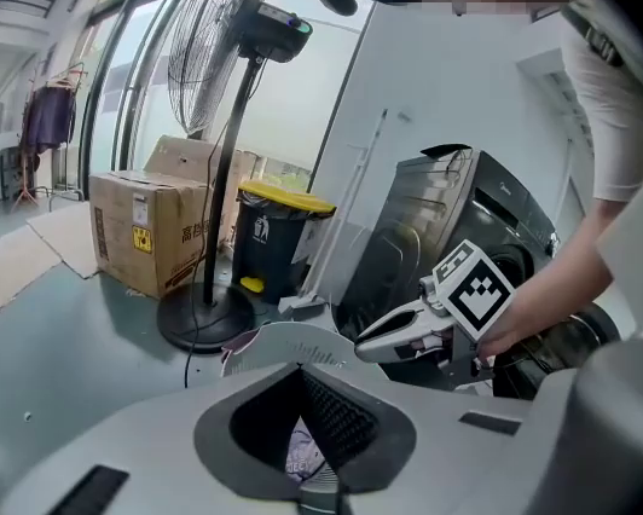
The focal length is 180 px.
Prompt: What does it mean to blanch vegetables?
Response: Boil briefly, then cool in ice water

Prompt: Of the basket at <283, 348> and the yellow-lidded bin at <274, 236>, which is a longer way from the camera?
Response: The yellow-lidded bin.

Prompt: If you stretched a string from the dark front-loading washing machine at <450, 219> straight to the yellow-lidded bin at <274, 236>, how long would it be?
Response: 617 mm.

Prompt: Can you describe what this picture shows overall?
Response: A wrist or gripper camera looks out over a bright room with a grey floor, where a person's arm is holding a white gripper with a black and white marker cube beside a dark washing machine. A standing fan, a cardboard box and a dark bin with a yellow lid are nearby. Clothes hang on a rack in the background by the glass doors.

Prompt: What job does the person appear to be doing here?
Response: They seem to be handling laundry at the washing machine with hand-held grippers.

Prompt: The cardboard box at <148, 229> — depth?
Response: 473 mm.

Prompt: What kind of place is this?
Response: A bright indoor room with a grey floor

Prompt: Tell me the distance from the viewpoint to the dark front-loading washing machine at <450, 219>.
Response: 398 mm.

